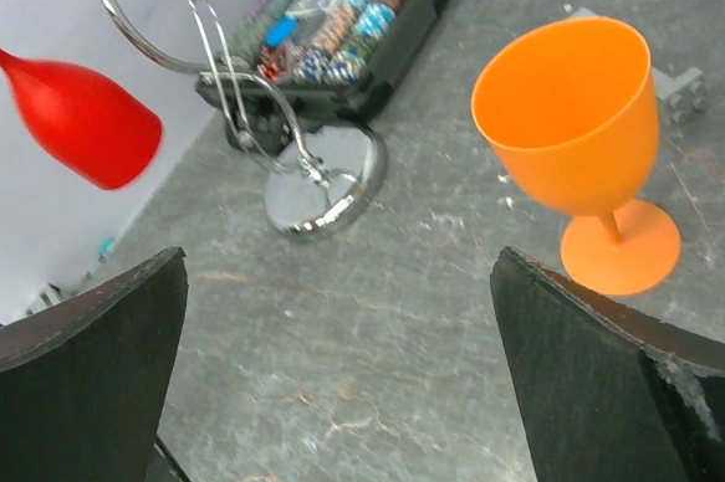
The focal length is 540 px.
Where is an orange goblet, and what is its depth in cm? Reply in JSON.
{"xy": [565, 107], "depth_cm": 30.9}
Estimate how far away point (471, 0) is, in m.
0.614
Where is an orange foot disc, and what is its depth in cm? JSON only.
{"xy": [619, 268], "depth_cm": 35.3}
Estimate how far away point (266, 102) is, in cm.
66.3
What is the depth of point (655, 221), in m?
0.357
